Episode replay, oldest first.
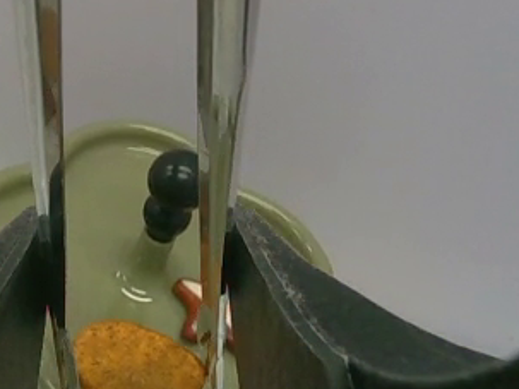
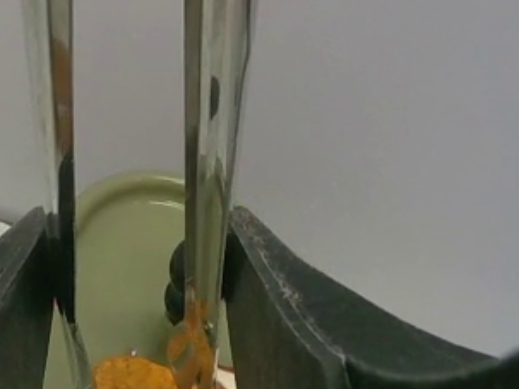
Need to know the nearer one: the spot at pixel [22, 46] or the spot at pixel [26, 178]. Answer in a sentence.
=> Between the spot at pixel [22, 46] and the spot at pixel [26, 178], the one that comes first in depth is the spot at pixel [22, 46].
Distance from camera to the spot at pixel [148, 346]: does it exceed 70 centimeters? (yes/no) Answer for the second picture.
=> No
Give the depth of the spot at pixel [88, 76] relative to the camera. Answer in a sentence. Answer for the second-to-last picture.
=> The distance from the camera to the spot at pixel [88, 76] is 52.5 centimeters.
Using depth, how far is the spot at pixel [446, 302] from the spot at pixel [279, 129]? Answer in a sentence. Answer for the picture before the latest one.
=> The spot at pixel [446, 302] and the spot at pixel [279, 129] are 24.0 centimeters apart.
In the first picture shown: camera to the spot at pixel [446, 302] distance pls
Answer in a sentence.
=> The range from the camera to the spot at pixel [446, 302] is 65.3 centimeters.
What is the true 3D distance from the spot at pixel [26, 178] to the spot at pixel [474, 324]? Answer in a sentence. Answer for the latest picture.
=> The 3D distance between the spot at pixel [26, 178] and the spot at pixel [474, 324] comes to 40.1 centimeters.
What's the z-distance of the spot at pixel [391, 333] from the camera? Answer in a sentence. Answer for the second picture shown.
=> The range from the camera to the spot at pixel [391, 333] is 8.4 centimeters.
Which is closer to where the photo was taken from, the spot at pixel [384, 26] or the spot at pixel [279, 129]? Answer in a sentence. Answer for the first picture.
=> When the spot at pixel [384, 26] and the spot at pixel [279, 129] are compared by distance to the camera, the closer is the spot at pixel [384, 26].
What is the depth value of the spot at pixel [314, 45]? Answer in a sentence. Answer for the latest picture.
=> The spot at pixel [314, 45] appears at a camera distance of 42.8 centimeters.
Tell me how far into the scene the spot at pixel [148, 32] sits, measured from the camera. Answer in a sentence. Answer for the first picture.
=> The distance from the camera to the spot at pixel [148, 32] is 49.0 centimeters.
